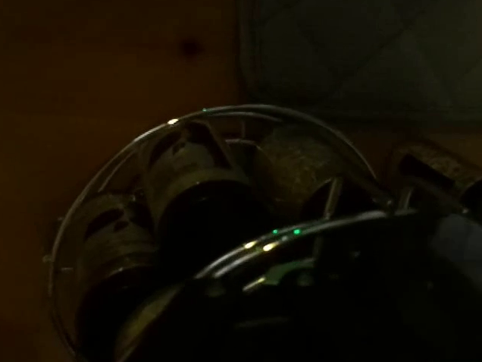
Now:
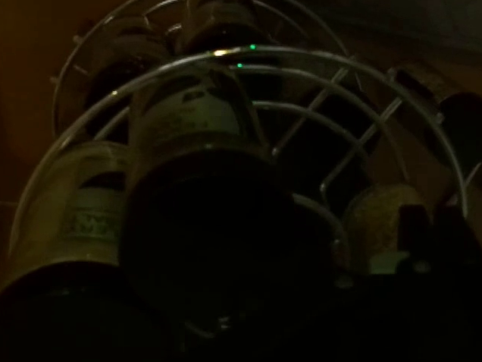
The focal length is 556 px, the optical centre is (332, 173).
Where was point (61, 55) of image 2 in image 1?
[39, 209]
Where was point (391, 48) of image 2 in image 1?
[392, 132]
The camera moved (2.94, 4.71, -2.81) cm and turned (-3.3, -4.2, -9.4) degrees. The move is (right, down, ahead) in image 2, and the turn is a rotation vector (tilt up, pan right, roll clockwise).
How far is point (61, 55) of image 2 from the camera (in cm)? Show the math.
Match in image 1: (39, 209)
Lens distortion: small
Corrected for the turn = (39, 209) rotated by (3.3, 4.2, 9.4) degrees = (90, 133)
Parallax in y = 133 - 55 = 78 px
Pixels from centre = 133 - 173 = -40 px
Depth = (focal length * move down - pixels from centre * move ahead) / parallax = (556 * 4.71 - (-40) * (-2.81)) / 78 = (2618.76 - 112.4) / 78 = 2506.36 / 78 = 32.1 cm
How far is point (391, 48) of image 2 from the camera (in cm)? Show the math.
Match in image 1: (392, 132)
Lens distortion: small
Corrected for the turn = (392, 132) rotated by (3.3, 4.2, 9.4) degrees = (443, 113)
Parallax in y = 113 - 48 = 65 px
Pixels from centre = 113 - 173 = -60 px
Depth = (focal length * move down - pixels from centre * move ahead) / parallax = (556 * 4.71 - (-60) * (-2.81)) / 65 = (2618.76 - 168.6) / 65 = 2450.16 / 65 = 37.7 cm
